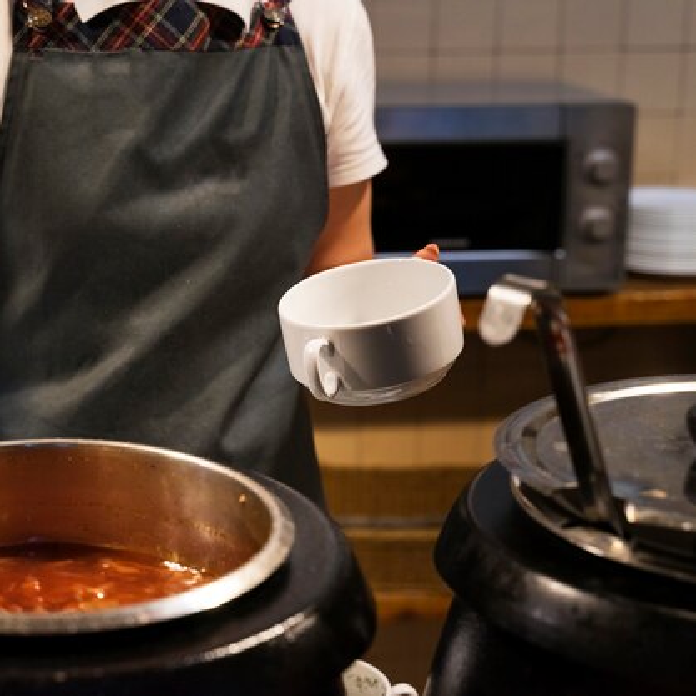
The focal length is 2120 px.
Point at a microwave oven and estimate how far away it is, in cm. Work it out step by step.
Location: (506, 181)
Edge pixels: (386, 154), (626, 204)
Span in the image = √((626 - 386)² + (204 - 154)²) = 245 px
Physical span ≈ 32.5 cm
Distance = focal length · physical span / span in the image = 2120 · 32.5 / 245 = 281.2 cm
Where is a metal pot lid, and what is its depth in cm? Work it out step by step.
Location: (628, 461)
Edge pixels: (496, 438), (695, 483)
Span in the image = √((695 - 496)² + (483 - 438)²) = 204 px
Physical span ≈ 12.8 cm
Distance = focal length · physical span / span in the image = 2120 · 12.8 / 204 = 133.0 cm
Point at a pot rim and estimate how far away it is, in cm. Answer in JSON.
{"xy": [44, 621], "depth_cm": 113.2}
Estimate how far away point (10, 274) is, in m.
1.833
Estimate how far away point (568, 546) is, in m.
1.269
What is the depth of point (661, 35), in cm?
317.7
